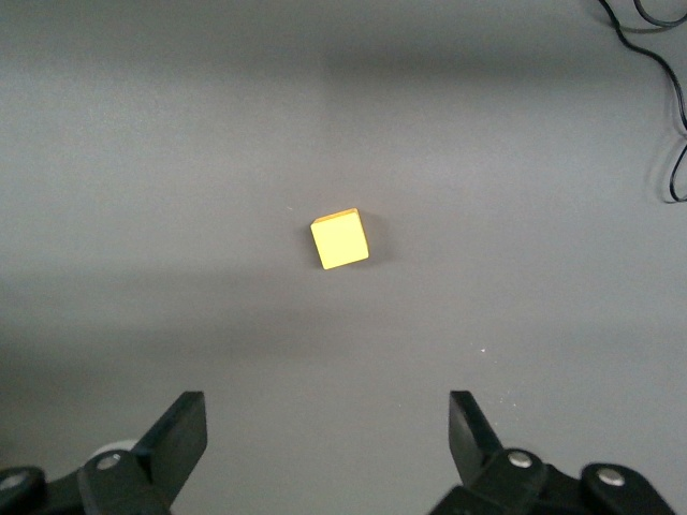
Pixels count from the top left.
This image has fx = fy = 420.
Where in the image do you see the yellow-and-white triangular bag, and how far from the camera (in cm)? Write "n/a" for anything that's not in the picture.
n/a
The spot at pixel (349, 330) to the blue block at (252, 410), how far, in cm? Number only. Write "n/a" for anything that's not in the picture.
n/a
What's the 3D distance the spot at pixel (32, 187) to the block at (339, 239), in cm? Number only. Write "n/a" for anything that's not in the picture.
36.4
